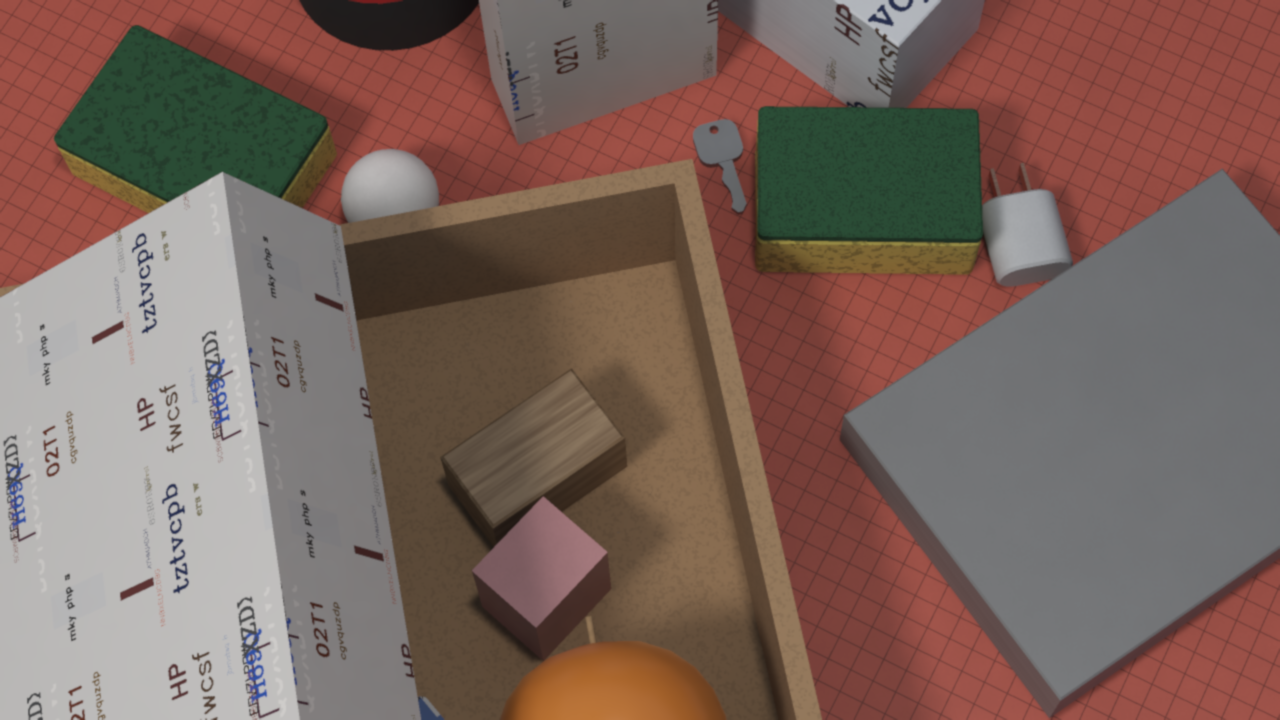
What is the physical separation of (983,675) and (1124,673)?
5.4 cm

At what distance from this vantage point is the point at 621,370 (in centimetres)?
94.9

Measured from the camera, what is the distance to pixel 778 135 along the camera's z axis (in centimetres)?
94.8

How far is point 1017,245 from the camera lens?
94.8 cm

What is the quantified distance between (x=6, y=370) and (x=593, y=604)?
0.239 metres

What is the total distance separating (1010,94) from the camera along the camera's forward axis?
99.6cm

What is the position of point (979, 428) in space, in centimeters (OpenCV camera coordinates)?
(13.1, 2.6, 90.9)

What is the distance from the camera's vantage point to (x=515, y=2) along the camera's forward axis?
88.6cm

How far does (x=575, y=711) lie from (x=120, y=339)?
0.199 metres

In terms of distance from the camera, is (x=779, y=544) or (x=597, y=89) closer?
(x=779, y=544)

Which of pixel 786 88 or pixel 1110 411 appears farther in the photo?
pixel 786 88

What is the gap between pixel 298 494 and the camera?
75.2 centimetres

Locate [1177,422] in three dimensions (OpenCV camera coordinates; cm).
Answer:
(20.8, 2.4, 90.8)

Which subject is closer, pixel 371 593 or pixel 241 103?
pixel 371 593

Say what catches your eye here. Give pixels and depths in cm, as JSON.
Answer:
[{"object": "box", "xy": [1099, 444], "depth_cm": 90.5}, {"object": "key", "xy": [722, 155], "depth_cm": 98.4}]

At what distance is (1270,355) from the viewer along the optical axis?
91.8 centimetres

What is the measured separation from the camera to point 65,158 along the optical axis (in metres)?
0.972
